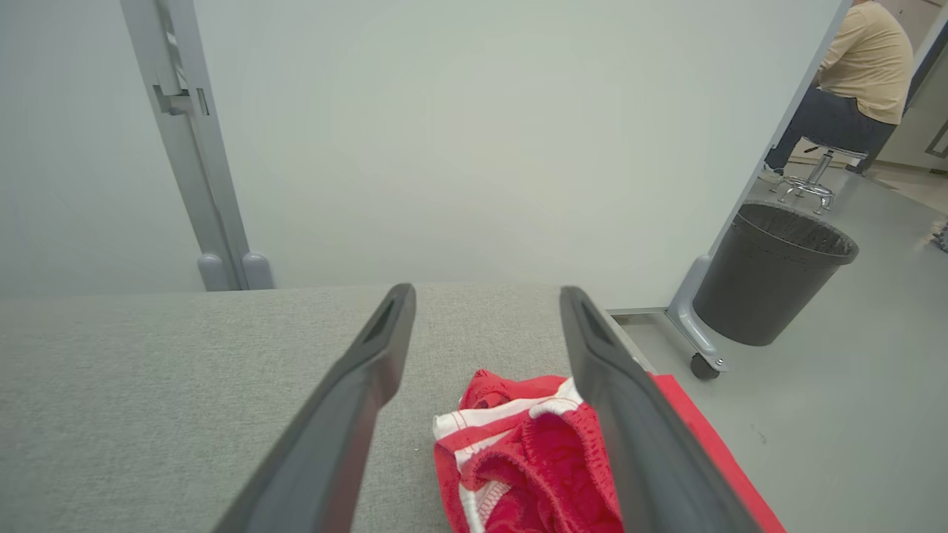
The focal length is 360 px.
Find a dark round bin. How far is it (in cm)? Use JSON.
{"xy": [785, 250], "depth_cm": 81.4}
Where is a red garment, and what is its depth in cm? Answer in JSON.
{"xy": [521, 461], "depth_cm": 18.5}
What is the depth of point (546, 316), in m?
0.406
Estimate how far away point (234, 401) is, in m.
0.260
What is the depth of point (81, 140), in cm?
48.2
